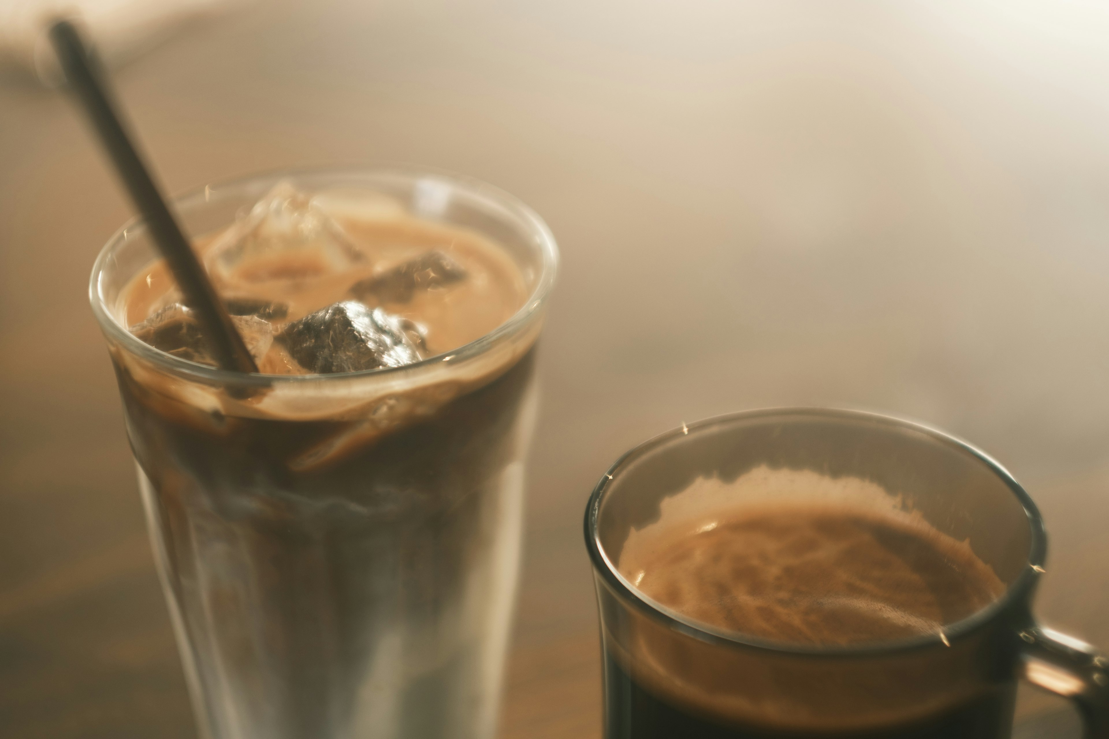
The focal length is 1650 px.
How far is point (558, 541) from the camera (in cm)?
37.6
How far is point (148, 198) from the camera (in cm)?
26.9
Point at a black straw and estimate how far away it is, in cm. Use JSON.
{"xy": [150, 199], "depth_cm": 26.9}
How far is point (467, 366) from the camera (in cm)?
28.1
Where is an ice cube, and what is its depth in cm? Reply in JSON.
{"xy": [282, 243], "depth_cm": 32.6}
